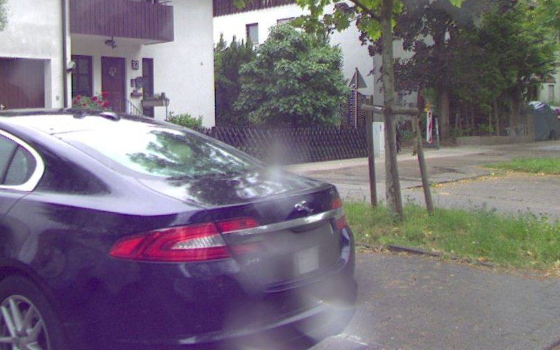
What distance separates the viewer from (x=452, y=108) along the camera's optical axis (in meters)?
27.2

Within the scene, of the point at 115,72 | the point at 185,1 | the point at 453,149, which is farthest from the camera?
the point at 453,149

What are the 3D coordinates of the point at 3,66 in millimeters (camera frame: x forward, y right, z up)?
(15587, -6634, 2482)

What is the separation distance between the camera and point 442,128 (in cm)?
2451

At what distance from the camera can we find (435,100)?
2874cm

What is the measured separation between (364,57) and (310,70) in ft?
38.2

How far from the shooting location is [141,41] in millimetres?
19891

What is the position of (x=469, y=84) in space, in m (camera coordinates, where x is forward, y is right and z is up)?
(26.88, 6.67, 3.26)

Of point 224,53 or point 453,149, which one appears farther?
point 224,53

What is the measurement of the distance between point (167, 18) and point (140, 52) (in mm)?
1610

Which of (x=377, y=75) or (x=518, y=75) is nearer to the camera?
(x=518, y=75)

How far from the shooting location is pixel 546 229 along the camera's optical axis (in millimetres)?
7785

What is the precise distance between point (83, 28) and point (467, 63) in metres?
15.3

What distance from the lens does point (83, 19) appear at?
666 inches

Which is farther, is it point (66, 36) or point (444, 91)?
point (444, 91)

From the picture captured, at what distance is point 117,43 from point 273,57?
192 inches

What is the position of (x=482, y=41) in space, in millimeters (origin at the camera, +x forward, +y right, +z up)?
(28035, 7484, 4948)

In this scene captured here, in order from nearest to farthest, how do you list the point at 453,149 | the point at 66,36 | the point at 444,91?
the point at 66,36 < the point at 453,149 < the point at 444,91

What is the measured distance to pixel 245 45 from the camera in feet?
103

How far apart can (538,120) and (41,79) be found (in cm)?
2215

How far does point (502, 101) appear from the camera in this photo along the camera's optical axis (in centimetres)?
2920

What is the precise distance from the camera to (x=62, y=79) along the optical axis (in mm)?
16592

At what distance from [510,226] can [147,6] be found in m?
13.3
